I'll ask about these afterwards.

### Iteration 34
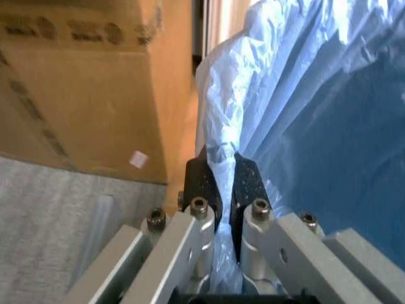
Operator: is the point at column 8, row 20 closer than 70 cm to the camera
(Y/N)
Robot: Y
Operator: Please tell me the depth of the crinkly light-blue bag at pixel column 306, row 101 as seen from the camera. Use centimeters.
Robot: 19 cm
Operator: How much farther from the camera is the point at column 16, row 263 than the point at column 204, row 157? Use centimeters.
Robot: 32 cm
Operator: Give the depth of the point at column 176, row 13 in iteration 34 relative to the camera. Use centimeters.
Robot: 43 cm

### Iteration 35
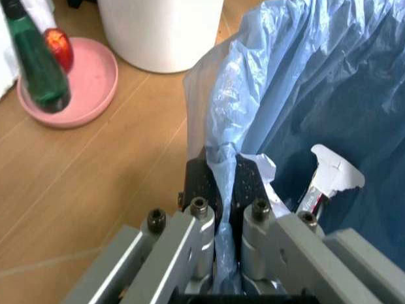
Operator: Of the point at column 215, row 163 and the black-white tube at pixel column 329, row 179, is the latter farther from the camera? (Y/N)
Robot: Y
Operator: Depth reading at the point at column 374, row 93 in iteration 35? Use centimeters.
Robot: 18 cm
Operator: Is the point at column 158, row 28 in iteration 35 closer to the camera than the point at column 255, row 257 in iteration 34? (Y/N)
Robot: N
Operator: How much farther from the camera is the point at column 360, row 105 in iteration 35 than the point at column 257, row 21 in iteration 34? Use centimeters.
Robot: 8 cm
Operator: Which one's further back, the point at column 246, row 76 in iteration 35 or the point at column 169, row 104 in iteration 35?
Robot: the point at column 169, row 104 in iteration 35
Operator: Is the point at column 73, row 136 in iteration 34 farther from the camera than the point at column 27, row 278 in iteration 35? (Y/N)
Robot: Y
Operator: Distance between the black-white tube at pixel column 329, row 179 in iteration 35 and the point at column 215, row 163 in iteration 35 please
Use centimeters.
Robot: 18 cm
